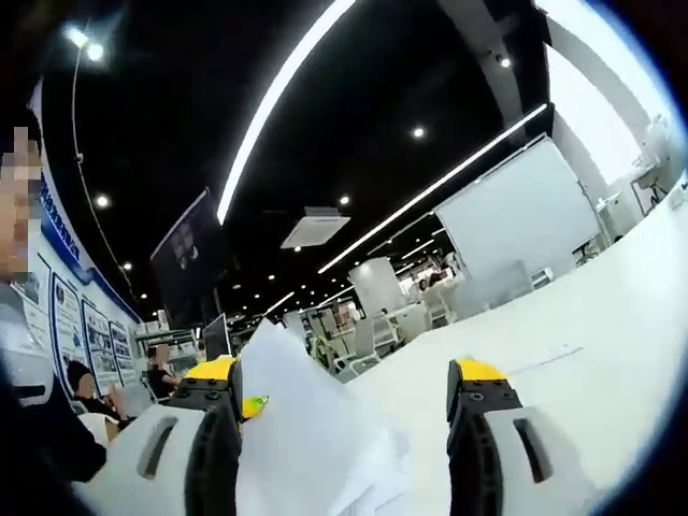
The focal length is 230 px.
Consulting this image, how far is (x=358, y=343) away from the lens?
2.448 meters

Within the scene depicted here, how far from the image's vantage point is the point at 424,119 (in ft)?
8.345

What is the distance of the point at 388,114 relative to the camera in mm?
2351

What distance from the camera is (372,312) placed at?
4.788 m

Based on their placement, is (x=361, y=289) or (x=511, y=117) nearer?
(x=511, y=117)

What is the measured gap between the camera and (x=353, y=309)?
5109 mm

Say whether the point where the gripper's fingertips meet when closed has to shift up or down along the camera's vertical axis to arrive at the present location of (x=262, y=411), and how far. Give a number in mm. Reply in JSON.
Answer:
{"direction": "down", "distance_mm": 162}

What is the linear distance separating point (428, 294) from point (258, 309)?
4.150 m

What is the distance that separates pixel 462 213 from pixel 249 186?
8.418 feet

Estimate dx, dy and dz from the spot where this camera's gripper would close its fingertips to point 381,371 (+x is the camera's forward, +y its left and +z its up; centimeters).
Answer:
(62.0, -12.2, -34.4)

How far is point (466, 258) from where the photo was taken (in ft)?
3.715

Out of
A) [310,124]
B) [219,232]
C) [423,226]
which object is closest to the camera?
[219,232]

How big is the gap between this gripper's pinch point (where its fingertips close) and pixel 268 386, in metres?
0.232

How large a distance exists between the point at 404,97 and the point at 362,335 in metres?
2.884

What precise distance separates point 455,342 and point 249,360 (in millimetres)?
663

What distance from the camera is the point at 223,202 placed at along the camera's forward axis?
2165 mm

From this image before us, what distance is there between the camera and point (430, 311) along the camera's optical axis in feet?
11.191

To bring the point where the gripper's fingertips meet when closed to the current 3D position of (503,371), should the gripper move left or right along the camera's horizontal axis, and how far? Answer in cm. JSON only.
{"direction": "right", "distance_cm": 29.6}

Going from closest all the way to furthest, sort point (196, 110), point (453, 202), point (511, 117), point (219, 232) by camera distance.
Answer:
1. point (219, 232)
2. point (453, 202)
3. point (196, 110)
4. point (511, 117)

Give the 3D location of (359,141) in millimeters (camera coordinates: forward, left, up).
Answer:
(2669, -199, 1573)

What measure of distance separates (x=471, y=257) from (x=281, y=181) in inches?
100.70

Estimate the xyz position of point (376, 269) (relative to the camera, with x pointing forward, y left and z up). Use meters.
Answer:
(5.050, -0.725, -0.176)

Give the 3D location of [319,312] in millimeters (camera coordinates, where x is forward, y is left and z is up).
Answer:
(5014, 555, -1149)

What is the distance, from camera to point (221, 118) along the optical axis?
1.661m

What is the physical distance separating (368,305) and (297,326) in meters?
1.677

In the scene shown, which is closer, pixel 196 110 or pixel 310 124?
pixel 196 110

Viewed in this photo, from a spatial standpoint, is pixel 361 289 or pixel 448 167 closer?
pixel 448 167
